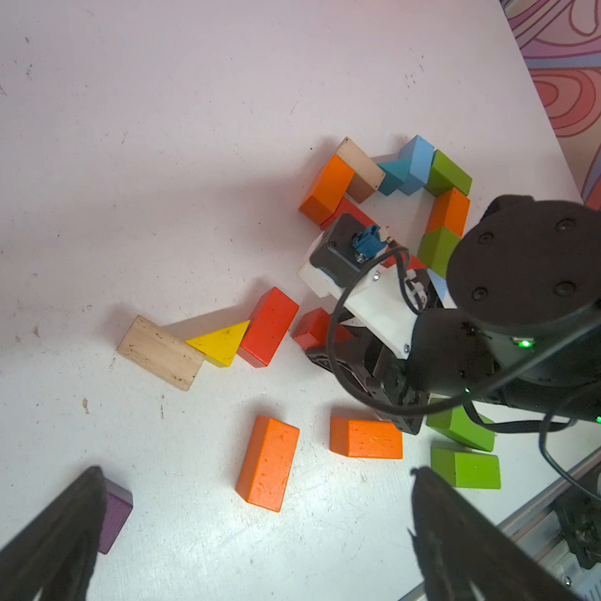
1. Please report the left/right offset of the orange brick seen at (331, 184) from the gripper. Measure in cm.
right: 7.9 centimeters
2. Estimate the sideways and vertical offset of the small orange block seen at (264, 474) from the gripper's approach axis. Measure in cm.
right: 0.8 centimeters, then down: 14.4 centimeters
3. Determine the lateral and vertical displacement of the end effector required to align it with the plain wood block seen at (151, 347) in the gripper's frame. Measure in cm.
left: 7.6 centimeters, then down: 5.6 centimeters
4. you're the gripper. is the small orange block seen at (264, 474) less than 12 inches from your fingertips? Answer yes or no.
yes
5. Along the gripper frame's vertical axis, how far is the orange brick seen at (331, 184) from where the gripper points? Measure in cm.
up: 2.8 centimeters
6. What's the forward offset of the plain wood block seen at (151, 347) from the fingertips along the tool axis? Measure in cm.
14.3 centimeters
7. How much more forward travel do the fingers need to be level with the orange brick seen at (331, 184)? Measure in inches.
11.4 inches
